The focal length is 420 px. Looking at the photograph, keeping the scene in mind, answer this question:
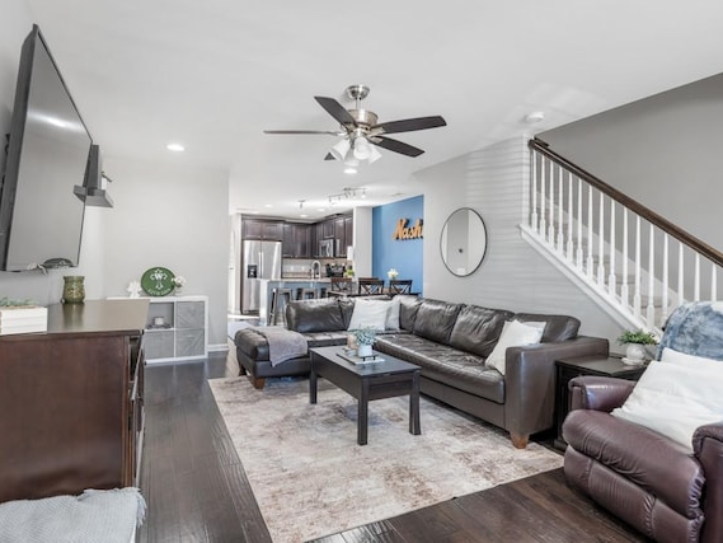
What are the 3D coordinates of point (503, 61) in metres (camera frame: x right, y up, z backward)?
(0.92, 1.36, -2.72)

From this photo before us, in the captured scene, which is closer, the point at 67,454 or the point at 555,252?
the point at 67,454

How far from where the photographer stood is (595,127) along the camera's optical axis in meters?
4.57

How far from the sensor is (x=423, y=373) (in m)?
3.75

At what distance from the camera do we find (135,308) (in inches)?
99.7

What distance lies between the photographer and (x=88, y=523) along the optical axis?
1.24 meters

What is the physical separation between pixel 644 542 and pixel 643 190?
3367mm

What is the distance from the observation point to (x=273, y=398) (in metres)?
3.93

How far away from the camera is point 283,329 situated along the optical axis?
4.72m

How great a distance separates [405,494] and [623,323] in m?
2.32

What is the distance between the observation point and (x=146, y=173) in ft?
17.9

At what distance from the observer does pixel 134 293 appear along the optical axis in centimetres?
525

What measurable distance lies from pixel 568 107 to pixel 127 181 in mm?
5060

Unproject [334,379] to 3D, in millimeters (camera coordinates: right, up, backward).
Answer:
(-218, -883, -3428)

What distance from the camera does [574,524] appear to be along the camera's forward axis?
2061 mm

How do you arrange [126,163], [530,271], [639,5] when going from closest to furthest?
1. [639,5]
2. [530,271]
3. [126,163]

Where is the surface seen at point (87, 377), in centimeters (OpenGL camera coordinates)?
(-100, -39, -154)

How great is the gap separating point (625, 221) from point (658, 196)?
0.87m

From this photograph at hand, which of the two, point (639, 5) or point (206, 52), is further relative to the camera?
point (206, 52)

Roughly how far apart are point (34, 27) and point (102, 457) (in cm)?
159

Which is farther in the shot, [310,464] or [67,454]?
[310,464]

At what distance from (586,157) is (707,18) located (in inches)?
101

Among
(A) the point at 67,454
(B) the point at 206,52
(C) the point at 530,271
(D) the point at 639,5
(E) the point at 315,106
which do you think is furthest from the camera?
(C) the point at 530,271
